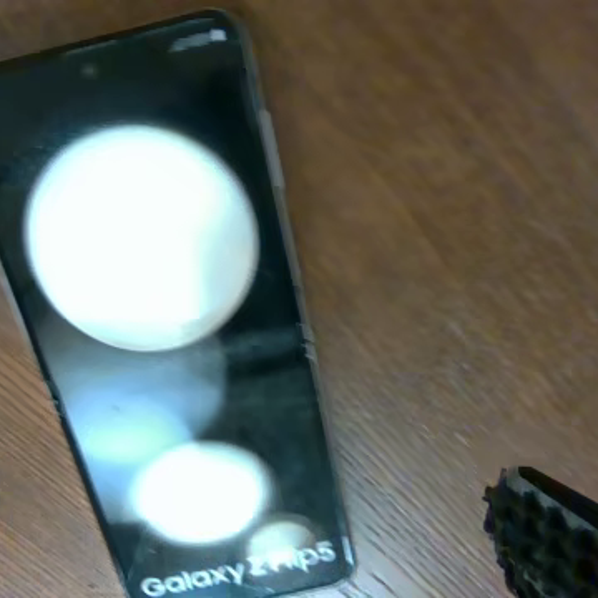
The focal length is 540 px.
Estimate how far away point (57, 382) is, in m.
0.146
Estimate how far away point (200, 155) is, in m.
0.130
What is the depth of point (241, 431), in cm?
15.2
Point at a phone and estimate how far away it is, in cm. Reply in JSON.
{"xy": [113, 135], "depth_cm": 12.8}
